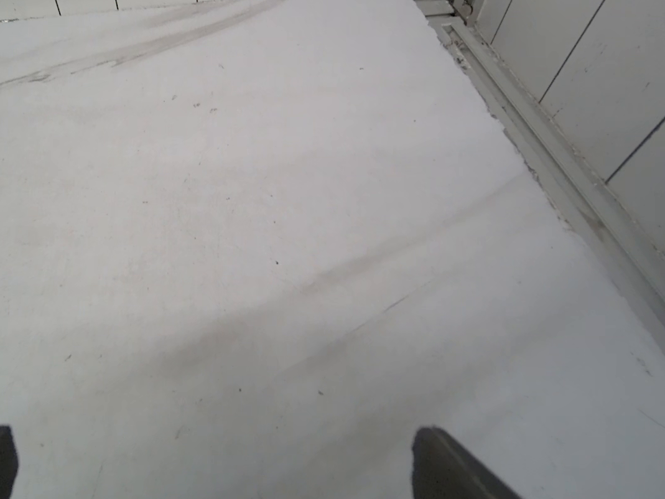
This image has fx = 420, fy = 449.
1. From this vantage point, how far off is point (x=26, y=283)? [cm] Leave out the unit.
17.4
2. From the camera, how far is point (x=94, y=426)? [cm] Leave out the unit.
15.2
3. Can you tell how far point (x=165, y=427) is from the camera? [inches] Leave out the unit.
6.2
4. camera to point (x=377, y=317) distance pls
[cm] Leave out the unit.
20.0
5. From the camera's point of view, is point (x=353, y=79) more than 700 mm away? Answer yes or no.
No
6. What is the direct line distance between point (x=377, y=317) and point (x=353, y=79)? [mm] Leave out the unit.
166
